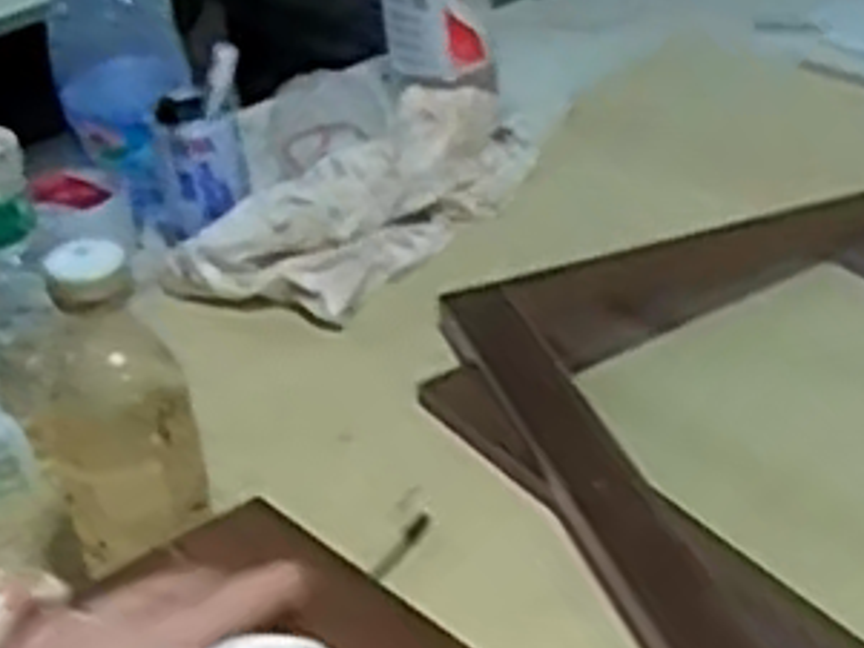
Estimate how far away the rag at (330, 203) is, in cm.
121.8
